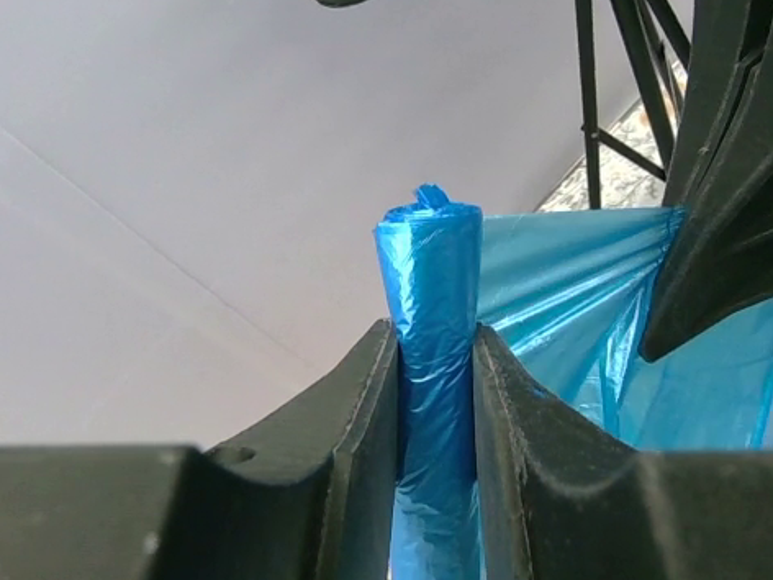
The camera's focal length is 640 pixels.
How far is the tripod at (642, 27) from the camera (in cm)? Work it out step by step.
Actual span ≈ 7.8 cm
Edge pixels: (577, 35), (679, 23)
Apparent span = √((679 − 577)² + (35 − 23)²) = 103 px
Distance from the camera = focal length × actual span ÷ apparent span = 640 × 7.8 ÷ 103 = 48.5 cm
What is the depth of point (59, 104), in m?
0.479
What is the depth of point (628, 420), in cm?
18.9
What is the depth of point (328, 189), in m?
0.635
